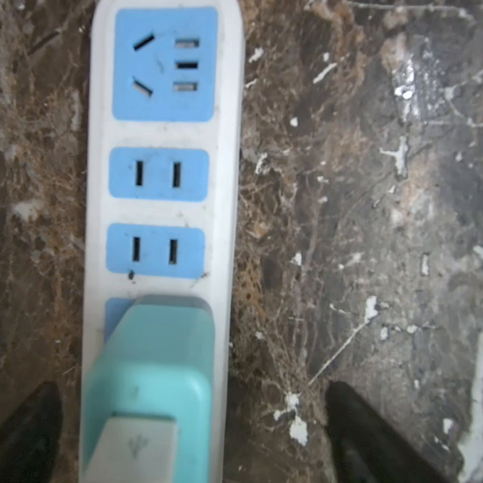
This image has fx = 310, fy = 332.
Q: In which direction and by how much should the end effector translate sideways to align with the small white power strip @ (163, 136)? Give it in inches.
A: 0.4 inches to the left
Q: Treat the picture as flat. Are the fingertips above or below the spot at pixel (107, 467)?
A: above
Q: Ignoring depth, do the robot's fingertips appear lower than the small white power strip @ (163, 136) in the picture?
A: yes
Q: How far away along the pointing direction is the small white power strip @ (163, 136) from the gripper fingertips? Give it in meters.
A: around 0.040 meters
